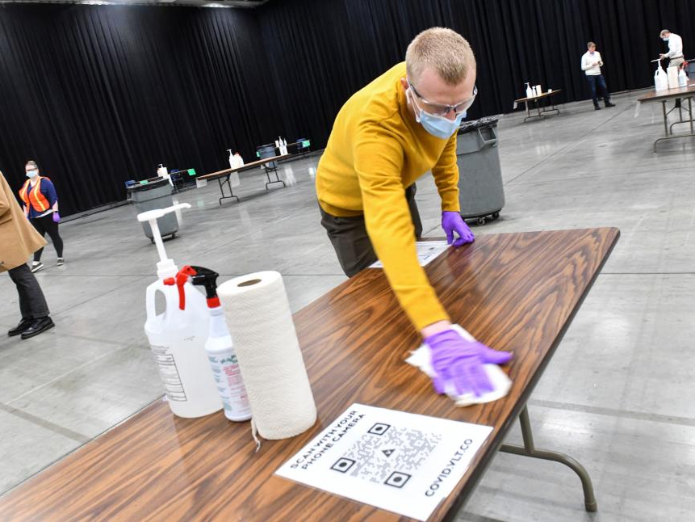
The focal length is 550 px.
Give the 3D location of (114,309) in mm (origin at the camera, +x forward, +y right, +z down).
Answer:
(4642, -1980, 415)

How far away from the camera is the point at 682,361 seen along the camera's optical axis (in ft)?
6.98

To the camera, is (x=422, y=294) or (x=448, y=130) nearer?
(x=422, y=294)

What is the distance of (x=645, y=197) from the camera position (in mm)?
4465

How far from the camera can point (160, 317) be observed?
0.94 m

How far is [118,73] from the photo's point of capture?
47.1 feet

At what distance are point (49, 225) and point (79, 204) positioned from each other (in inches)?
295

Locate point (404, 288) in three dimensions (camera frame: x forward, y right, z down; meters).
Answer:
(1.14, 0.12, 0.06)

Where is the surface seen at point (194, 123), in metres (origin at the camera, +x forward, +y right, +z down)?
(16.04, -4.50, -4.04)

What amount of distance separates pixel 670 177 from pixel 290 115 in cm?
1551

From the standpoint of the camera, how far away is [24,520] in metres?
0.83

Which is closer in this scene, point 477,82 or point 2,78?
point 2,78

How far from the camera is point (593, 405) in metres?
1.97

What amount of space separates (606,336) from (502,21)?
49.2 feet

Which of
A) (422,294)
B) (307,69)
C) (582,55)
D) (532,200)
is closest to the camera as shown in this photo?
(422,294)

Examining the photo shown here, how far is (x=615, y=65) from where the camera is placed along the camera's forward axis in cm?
1416

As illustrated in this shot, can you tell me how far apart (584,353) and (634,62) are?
1424 centimetres

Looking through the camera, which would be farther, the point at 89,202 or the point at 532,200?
the point at 89,202

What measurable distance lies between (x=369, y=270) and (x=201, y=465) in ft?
3.15

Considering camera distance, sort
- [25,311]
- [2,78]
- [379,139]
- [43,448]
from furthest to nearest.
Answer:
1. [2,78]
2. [25,311]
3. [43,448]
4. [379,139]

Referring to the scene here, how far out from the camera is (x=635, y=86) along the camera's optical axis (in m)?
14.2

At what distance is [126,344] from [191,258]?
2.38m

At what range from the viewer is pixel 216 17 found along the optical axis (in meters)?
16.9
